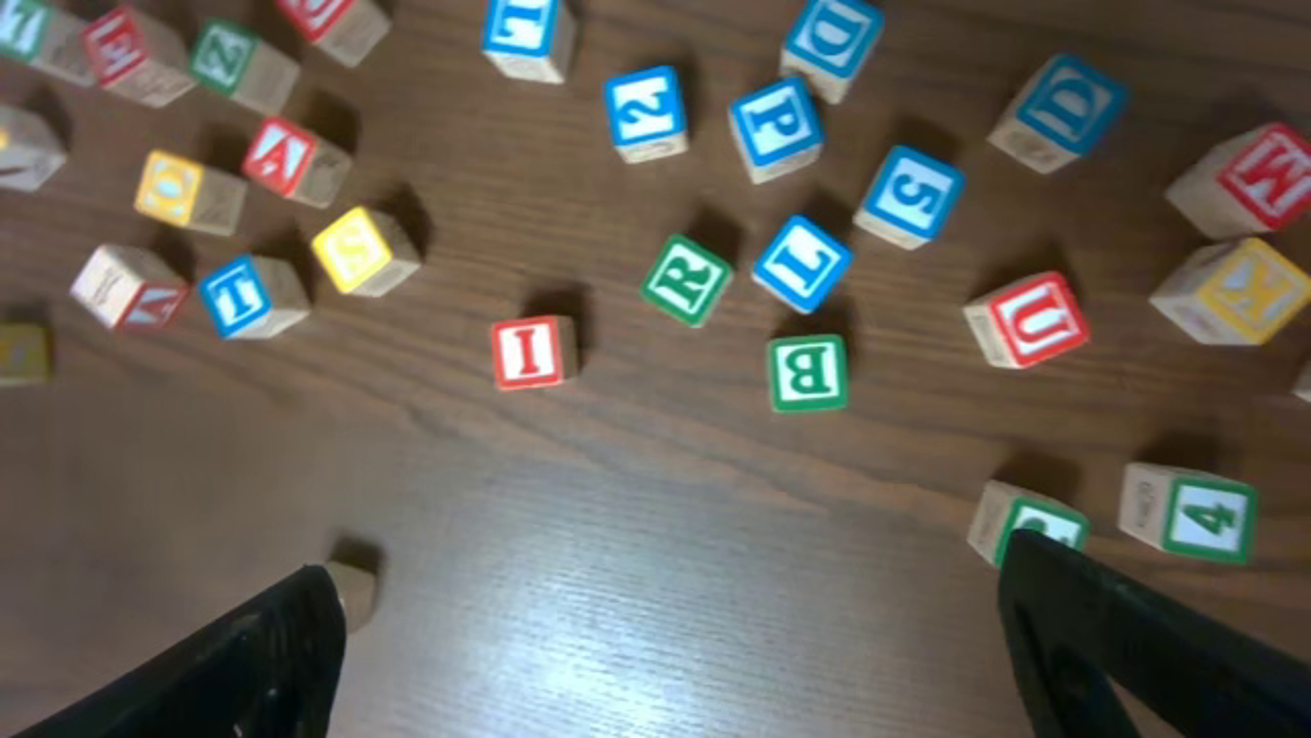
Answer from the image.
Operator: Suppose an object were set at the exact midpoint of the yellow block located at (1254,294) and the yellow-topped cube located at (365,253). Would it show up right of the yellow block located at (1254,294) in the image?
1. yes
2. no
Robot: 2.
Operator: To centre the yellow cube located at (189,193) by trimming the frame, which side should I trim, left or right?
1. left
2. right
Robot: 2.
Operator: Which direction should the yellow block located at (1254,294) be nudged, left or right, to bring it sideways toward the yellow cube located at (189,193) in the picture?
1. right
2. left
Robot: 2.
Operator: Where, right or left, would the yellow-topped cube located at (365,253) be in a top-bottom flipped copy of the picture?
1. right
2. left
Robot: 2.
